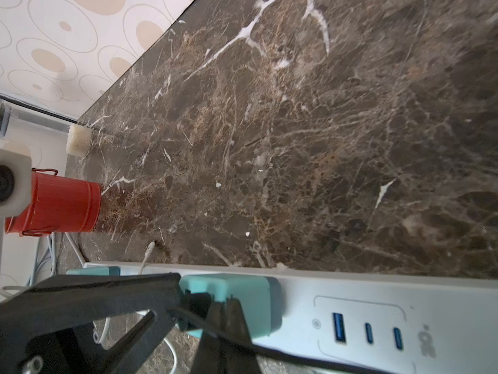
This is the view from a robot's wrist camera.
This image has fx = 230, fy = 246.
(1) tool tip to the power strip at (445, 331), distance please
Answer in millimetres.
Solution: 86
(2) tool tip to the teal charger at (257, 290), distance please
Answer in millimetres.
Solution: 28
